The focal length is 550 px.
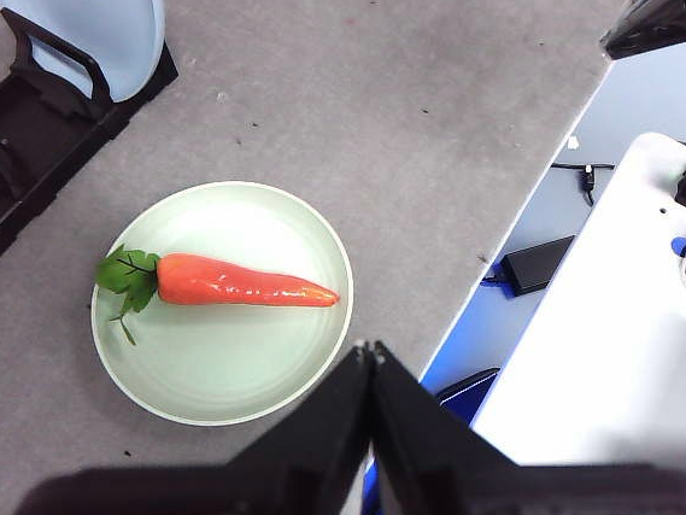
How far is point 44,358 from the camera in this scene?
0.444m

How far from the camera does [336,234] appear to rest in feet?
1.581

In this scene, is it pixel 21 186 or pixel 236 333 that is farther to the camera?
pixel 21 186

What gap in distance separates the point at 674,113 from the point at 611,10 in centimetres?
109.9

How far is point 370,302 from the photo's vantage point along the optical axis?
0.458 meters

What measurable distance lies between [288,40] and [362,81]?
0.090 meters

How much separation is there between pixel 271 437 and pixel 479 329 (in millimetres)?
1252

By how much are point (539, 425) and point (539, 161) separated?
241 mm

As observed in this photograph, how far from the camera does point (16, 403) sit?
43.2 cm

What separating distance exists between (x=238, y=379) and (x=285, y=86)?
11.30 inches

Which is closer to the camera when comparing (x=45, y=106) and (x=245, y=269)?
(x=245, y=269)

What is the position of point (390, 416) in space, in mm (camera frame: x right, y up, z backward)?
(8, -27, -93)

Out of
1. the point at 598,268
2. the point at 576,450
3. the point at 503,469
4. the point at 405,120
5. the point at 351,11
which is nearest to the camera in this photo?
the point at 503,469

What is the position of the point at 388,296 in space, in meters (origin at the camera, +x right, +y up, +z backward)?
(0.039, -0.033, -0.460)

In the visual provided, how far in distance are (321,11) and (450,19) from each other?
0.450ft

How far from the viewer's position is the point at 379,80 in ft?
1.792

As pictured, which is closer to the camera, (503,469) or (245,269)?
(503,469)

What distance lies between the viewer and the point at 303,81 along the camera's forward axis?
545 mm

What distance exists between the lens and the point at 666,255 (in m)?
0.471

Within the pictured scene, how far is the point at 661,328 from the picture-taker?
1.463 ft

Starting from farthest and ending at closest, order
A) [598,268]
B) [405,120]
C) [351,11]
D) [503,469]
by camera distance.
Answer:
[351,11], [405,120], [598,268], [503,469]

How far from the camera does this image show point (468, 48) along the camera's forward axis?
56.2 centimetres

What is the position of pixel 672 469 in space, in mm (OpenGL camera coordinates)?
(249, -161, -407)
